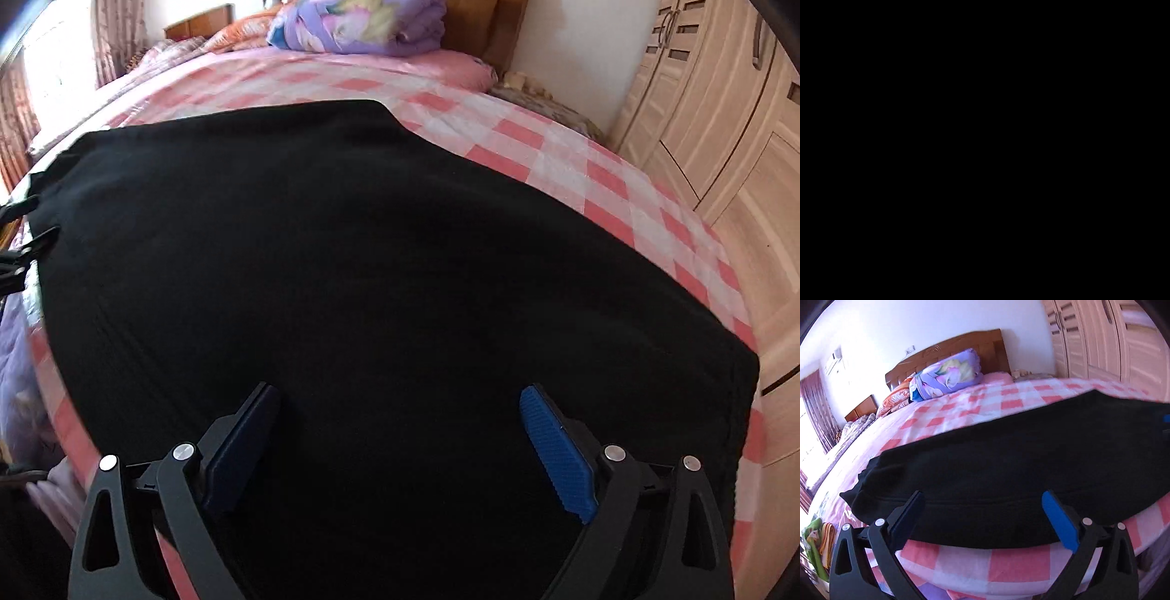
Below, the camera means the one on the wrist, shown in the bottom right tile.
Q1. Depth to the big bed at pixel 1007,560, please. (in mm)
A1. Around 102 millimeters

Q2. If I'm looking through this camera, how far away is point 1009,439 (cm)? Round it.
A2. Around 22 centimeters

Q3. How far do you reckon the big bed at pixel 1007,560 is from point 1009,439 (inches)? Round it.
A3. Around 7 inches

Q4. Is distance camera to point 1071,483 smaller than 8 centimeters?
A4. No

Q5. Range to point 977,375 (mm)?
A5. Around 1090 millimeters

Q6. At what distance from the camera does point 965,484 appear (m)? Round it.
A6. Around 0.17 meters

